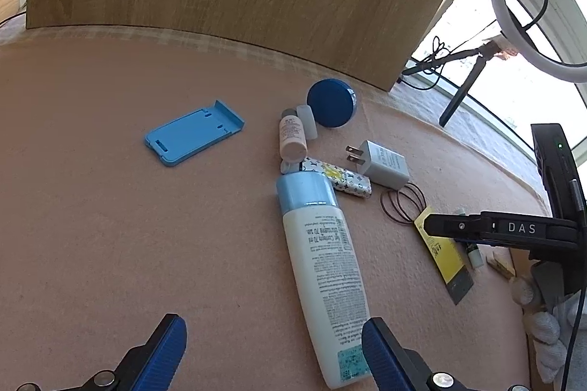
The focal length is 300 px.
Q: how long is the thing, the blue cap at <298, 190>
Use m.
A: Around 0.038 meters
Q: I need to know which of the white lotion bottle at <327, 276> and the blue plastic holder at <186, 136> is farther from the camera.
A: The blue plastic holder
